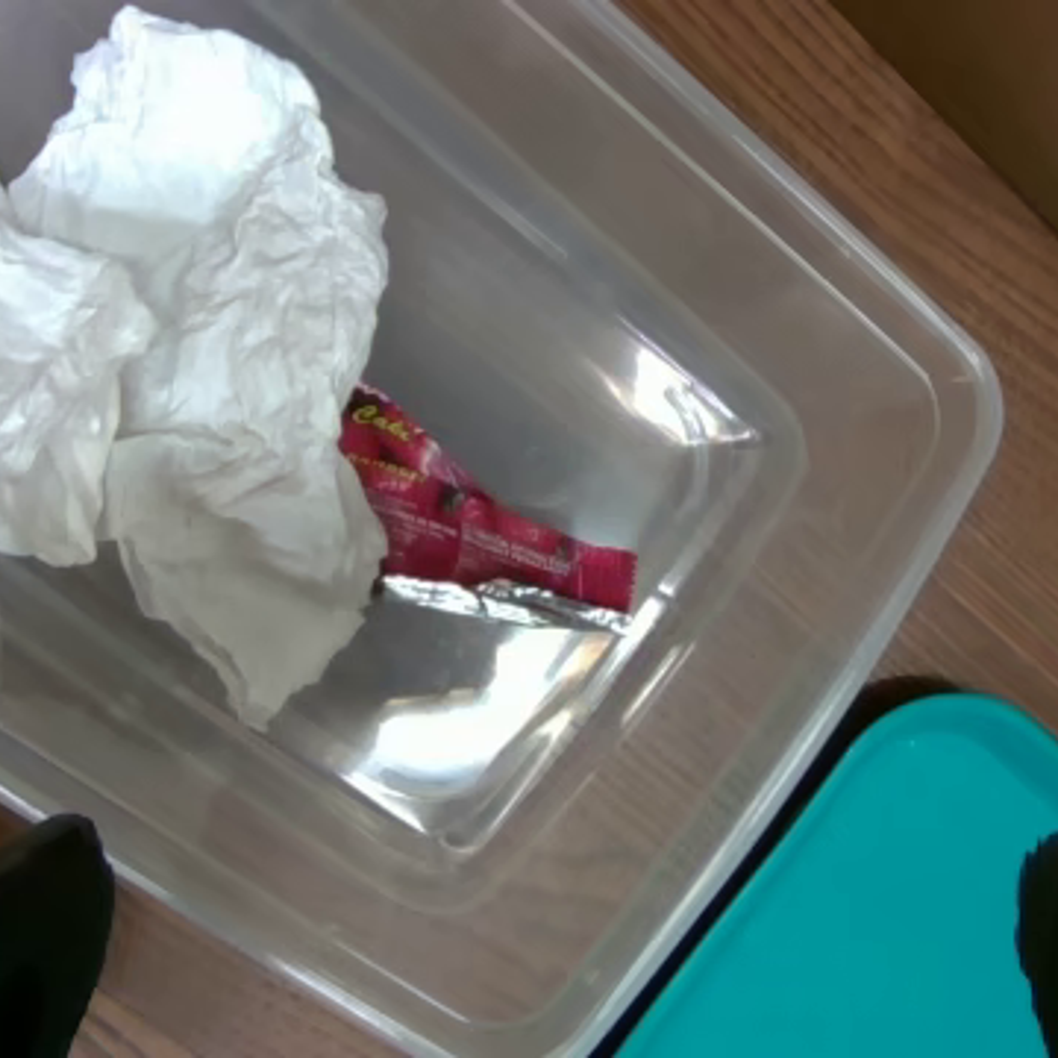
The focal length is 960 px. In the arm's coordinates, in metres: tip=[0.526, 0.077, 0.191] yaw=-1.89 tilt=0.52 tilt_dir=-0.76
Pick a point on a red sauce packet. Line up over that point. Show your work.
Red sauce packet: pixel (465, 542)
Where the gripper would land: (411, 651)
Error right in the picture ≈ 0.011 m
Error up in the picture ≈ 0.032 m
Picture right, in the arm's axes = (cos(yaw), sin(yaw)) = (cos(-1.89), sin(-1.89)) = (-0.314, -0.949)
Picture up, in the arm's axes = (-sin(yaw), cos(yaw)) = (0.949, -0.314)
Move = error right · picture right + error up · picture up = 0.011 · (-0.314, -0.949) + 0.032 · (0.949, -0.314) = (0.027, -0.020) m
New position = tip + move = (0.526, 0.077) + (0.027, -0.020) = (0.553, 0.057) m
Distance to move = √(0.027² + (-0.020)²) = 0.034 m
Lined up before the move (within 0.02 m)? 0.034 ≥ 0.02, so no
